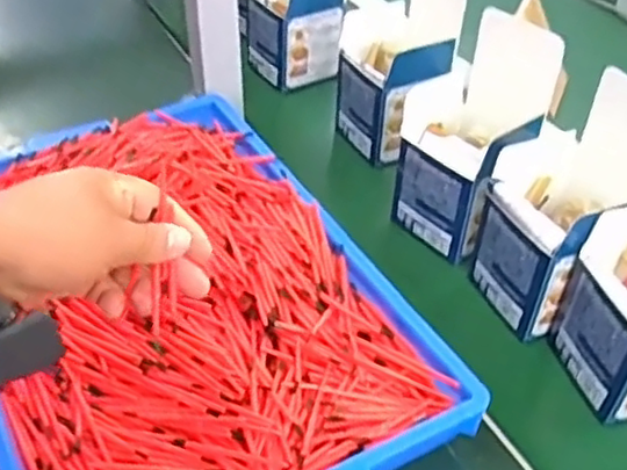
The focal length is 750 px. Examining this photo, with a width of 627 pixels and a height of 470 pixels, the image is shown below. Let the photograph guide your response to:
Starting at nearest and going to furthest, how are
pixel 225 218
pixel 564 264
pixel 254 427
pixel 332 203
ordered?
1. pixel 254 427
2. pixel 564 264
3. pixel 225 218
4. pixel 332 203

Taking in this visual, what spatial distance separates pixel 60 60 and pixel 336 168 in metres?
0.48

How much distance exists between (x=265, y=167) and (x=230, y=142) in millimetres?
46

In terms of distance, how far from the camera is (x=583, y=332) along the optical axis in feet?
1.73

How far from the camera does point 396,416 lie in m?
0.49

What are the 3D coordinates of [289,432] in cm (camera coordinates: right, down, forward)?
(-1.6, 12.7, 47.5)

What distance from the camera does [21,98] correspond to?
1.00 metres

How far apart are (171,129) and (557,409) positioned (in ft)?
1.34

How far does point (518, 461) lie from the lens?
19.43 inches

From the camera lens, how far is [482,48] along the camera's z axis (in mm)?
626

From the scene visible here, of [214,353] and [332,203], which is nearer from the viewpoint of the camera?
[214,353]

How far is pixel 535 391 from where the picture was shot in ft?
1.97

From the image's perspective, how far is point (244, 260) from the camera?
0.55m

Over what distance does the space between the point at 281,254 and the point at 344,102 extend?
0.838ft

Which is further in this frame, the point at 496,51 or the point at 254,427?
the point at 496,51

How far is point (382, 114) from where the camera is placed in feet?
2.34

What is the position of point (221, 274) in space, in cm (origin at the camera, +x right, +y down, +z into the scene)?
(-6.8, 2.9, 54.4)

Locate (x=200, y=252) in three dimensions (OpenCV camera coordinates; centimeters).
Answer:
(-7.1, 1.1, 46.5)

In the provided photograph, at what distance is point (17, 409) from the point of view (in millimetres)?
481

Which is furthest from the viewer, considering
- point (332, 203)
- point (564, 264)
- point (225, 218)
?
point (332, 203)

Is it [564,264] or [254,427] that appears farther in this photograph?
[564,264]

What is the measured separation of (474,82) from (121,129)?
1.035 feet

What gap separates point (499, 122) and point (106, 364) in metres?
0.38
